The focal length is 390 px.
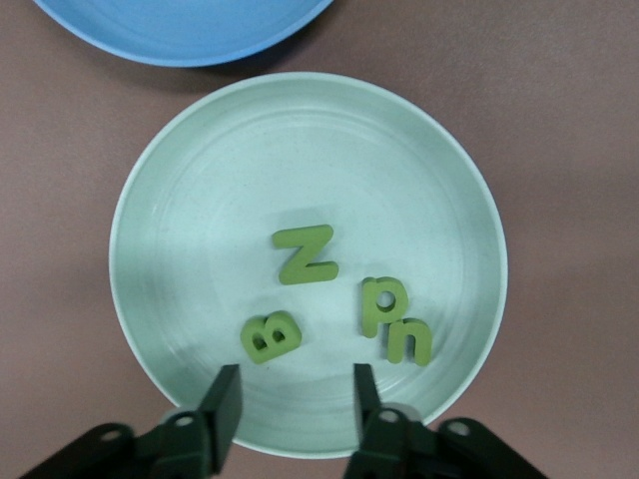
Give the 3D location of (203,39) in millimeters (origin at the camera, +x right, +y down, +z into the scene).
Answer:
(-58, -98, 187)

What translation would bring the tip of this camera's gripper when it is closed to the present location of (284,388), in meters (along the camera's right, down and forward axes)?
(-0.012, 0.028, 0.065)

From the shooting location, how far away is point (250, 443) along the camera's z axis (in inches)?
8.35

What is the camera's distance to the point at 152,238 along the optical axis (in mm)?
209

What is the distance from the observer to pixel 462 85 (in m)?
0.197

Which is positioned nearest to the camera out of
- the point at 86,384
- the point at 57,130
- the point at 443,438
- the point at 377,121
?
the point at 443,438

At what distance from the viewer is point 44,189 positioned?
0.226m

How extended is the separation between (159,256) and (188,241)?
0.017 m

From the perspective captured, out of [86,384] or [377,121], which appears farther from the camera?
[86,384]

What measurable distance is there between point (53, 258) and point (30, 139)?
0.071 m

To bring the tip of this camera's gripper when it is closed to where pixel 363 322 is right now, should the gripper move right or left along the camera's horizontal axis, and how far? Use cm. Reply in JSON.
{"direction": "right", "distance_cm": 3.4}

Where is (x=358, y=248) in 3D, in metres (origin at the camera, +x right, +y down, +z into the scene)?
(0.020, 0.004, 0.211)

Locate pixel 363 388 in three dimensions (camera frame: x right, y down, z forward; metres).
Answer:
(0.015, 0.051, 0.134)

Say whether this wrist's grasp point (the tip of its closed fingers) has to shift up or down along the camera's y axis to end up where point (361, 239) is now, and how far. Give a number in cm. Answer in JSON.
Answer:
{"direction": "up", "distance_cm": 6.0}

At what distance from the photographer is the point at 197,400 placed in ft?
0.704

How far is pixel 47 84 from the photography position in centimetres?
21.3

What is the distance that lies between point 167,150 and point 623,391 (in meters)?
0.282

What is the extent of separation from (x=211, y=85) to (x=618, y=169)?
0.713 feet

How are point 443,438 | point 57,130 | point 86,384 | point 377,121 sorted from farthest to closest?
point 86,384 > point 57,130 > point 377,121 > point 443,438

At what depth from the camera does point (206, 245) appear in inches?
8.60

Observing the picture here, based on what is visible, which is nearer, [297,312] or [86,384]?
[297,312]

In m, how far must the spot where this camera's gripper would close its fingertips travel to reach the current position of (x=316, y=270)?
0.062

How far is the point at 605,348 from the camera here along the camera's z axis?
215mm

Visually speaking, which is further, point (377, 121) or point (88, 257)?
point (88, 257)

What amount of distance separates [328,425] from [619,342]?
0.169m

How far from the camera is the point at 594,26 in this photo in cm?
18.6

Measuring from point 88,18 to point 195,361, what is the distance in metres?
0.185
